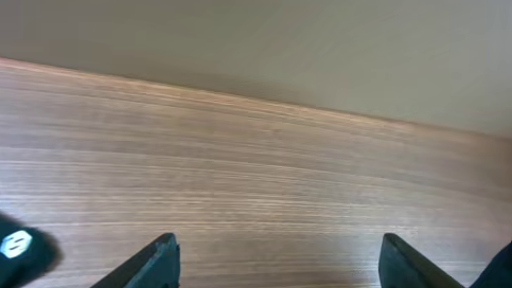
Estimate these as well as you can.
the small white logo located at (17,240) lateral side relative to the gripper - Left.
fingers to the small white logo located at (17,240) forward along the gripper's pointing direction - 131 millimetres.
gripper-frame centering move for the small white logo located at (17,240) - 209 millimetres left and 126 millimetres down.
